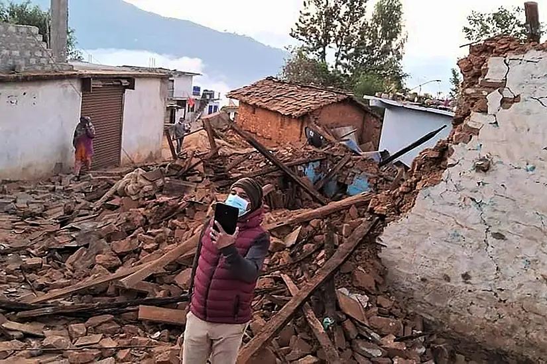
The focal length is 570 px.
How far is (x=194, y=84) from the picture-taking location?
52.7m

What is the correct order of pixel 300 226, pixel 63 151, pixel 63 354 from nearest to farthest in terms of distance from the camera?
1. pixel 63 354
2. pixel 300 226
3. pixel 63 151

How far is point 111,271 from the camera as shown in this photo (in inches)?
274

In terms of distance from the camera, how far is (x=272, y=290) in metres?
5.75

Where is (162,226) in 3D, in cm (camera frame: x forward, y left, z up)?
(798, 155, -62)

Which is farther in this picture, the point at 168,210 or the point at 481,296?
the point at 168,210

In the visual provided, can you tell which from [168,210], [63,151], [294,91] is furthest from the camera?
[294,91]

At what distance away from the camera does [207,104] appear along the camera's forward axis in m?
43.9

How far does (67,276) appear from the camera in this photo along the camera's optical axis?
6934mm

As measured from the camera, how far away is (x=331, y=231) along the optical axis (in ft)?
19.8

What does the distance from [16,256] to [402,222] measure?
16.4ft

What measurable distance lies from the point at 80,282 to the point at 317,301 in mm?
2882

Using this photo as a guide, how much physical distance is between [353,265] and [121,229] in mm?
3576

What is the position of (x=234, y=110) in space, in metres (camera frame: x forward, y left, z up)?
(31.17, 2.13, 3.93)

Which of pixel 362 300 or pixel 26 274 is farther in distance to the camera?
pixel 26 274

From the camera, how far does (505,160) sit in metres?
5.23

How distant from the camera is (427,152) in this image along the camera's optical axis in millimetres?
5863

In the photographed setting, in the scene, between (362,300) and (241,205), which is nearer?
(241,205)

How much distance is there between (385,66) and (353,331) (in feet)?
102

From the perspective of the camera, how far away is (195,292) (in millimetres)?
3795

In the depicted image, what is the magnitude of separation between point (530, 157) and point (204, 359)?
3.34 meters

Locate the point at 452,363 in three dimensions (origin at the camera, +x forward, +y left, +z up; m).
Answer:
(5.44, -1.71, -1.73)

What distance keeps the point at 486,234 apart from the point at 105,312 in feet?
12.5
